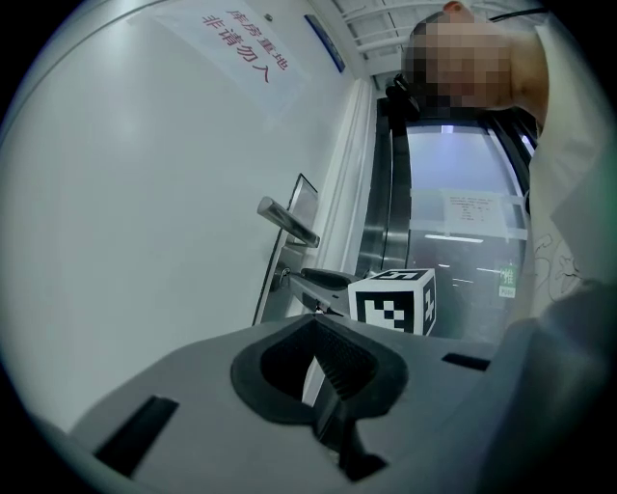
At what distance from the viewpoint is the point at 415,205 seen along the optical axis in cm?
60.5

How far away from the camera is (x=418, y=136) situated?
0.701 meters

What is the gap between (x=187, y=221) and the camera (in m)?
0.137

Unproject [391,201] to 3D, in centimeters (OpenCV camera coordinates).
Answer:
(41.9, -22.9, 67.0)

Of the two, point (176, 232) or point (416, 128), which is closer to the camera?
point (176, 232)

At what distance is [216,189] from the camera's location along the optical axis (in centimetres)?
15.9

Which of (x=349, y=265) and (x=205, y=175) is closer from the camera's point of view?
(x=205, y=175)

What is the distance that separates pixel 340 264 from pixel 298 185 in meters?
0.213

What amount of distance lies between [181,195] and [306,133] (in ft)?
0.925

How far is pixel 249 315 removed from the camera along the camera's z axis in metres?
0.217

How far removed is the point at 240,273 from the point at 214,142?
185mm

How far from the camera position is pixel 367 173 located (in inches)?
22.90

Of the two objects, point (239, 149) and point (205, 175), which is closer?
point (205, 175)

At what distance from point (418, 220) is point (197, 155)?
784 millimetres

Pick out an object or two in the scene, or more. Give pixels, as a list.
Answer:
- paper notice (472, 207)

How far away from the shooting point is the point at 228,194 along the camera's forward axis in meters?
0.173

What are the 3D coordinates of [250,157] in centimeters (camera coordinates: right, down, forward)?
(-8.9, -13.2, 18.9)

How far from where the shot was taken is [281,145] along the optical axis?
231 mm
